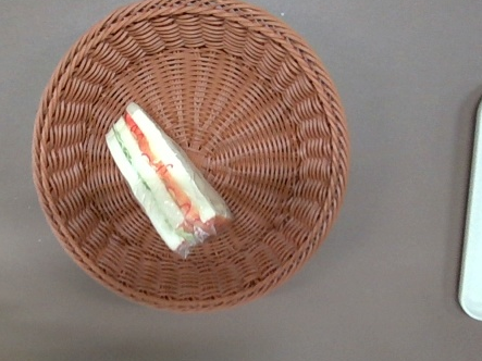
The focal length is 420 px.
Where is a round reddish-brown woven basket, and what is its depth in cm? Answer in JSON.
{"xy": [273, 138], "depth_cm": 41.6}
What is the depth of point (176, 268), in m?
0.460
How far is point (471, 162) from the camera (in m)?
0.436
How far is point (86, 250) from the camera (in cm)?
42.4
